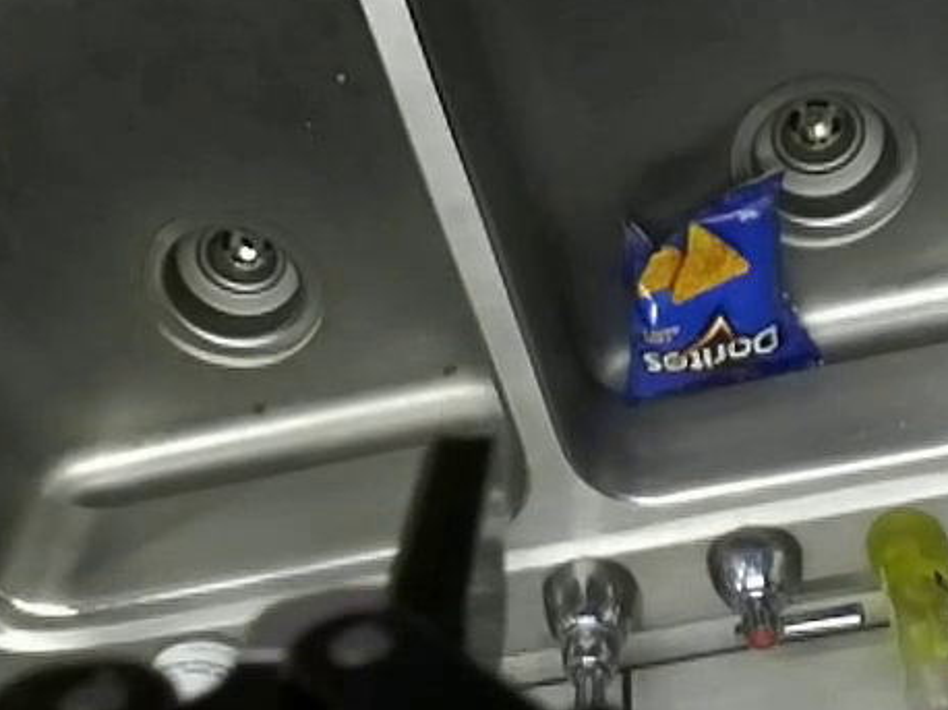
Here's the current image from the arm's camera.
In reality, the drain near 824,133 is 7.6 centimetres wide.
Looking through the camera, the drain near 824,133 is about 86.5 centimetres away.
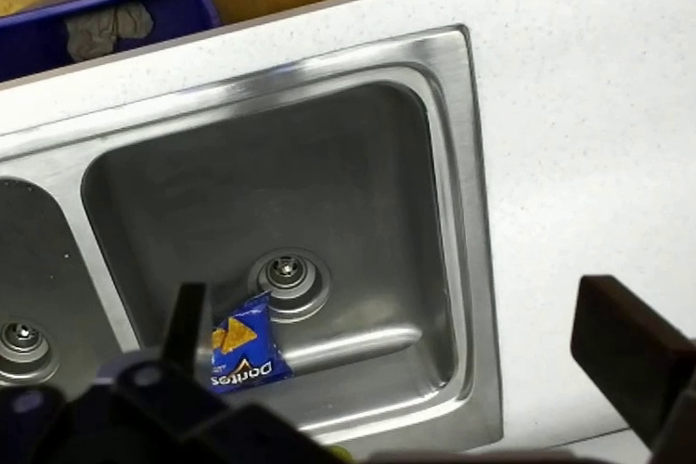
Looking through the camera, the drain near 290,272 is about 86.8 centimetres away.
